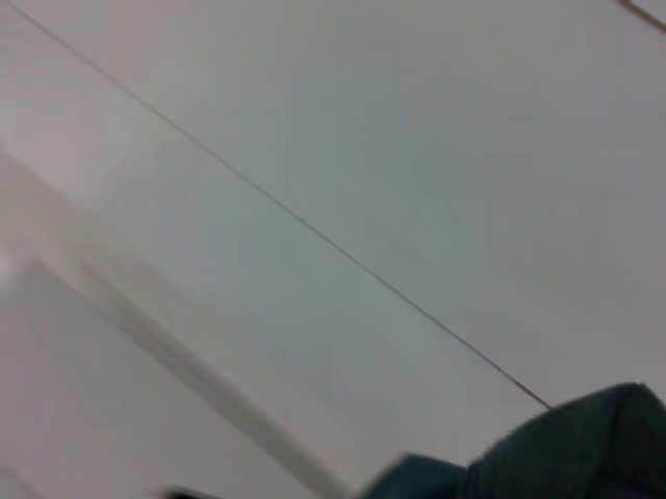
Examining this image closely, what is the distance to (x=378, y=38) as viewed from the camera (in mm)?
438

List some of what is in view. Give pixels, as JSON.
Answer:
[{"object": "bag", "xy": [583, 448]}]

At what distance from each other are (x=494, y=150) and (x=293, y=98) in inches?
7.01

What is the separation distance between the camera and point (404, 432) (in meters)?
0.75

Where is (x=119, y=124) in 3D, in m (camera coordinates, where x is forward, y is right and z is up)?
(0.731, -0.254, 0.147)

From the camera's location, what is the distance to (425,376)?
0.70 metres

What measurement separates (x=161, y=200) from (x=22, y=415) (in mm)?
585

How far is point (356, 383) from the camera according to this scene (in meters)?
0.76

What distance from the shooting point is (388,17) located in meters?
0.42

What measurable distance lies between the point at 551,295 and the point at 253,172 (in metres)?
0.31

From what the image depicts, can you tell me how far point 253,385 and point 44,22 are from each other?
52.5 centimetres

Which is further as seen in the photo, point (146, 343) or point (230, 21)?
point (146, 343)

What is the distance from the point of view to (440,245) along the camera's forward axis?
1.805 feet

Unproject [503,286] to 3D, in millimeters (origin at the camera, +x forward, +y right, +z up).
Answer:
(540, 139, -30)

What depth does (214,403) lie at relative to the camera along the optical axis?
97.9 centimetres

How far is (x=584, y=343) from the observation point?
53.6 centimetres

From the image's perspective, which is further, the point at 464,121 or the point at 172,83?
the point at 172,83

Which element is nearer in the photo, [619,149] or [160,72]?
[619,149]
